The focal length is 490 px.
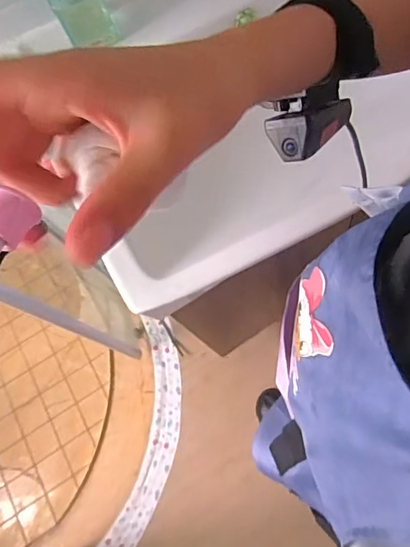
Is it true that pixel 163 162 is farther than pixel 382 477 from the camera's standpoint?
No

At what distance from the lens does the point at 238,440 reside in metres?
1.43

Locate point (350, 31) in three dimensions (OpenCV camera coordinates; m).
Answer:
(0.084, -0.138, 0.255)

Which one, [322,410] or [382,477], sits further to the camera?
[322,410]

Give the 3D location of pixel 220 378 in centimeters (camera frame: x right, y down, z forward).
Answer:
(5.9, 28.7, 147.1)

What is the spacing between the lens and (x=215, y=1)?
0.73 metres

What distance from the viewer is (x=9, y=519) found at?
5.051 feet

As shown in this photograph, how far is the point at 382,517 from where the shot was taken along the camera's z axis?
0.27 meters

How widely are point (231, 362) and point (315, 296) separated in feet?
3.90

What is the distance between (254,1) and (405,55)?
20.24 inches

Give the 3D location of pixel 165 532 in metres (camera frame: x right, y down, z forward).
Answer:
(-0.084, 0.641, 1.387)

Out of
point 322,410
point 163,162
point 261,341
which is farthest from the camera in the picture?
point 261,341

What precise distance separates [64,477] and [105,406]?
203 millimetres

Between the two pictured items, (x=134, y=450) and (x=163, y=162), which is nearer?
(x=163, y=162)

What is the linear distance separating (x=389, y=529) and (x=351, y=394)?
2.58 inches

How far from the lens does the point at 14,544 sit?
1.50 m

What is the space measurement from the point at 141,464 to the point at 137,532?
0.509 ft

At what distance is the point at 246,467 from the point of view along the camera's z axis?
4.640 feet

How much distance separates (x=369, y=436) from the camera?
26.8 cm

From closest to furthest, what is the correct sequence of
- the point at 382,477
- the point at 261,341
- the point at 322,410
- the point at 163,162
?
the point at 163,162 < the point at 382,477 < the point at 322,410 < the point at 261,341

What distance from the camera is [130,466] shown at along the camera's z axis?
148.5cm

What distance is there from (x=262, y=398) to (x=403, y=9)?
3.887 feet

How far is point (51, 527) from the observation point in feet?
4.84
